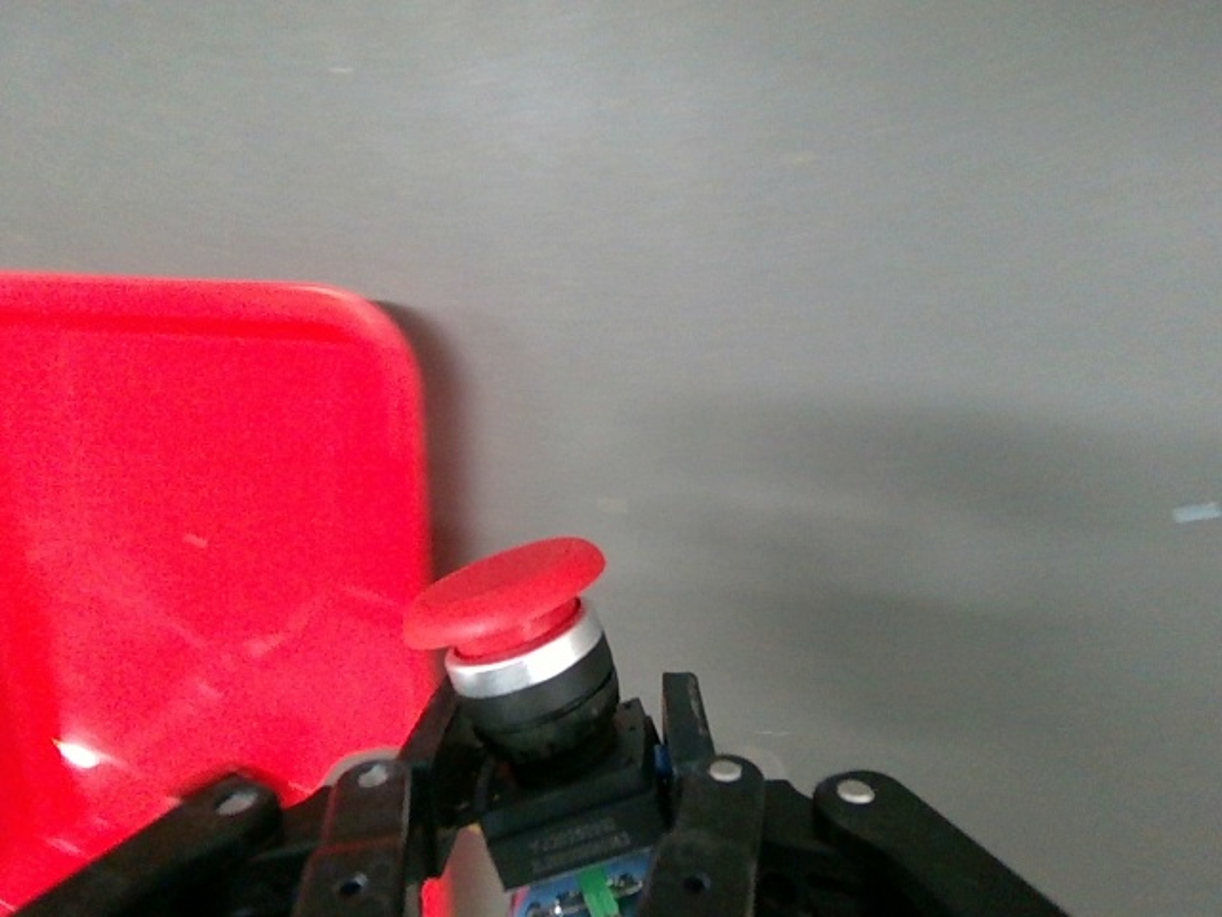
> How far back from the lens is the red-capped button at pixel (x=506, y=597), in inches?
4.9 in.
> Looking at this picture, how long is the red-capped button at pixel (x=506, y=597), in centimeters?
3.8 cm.
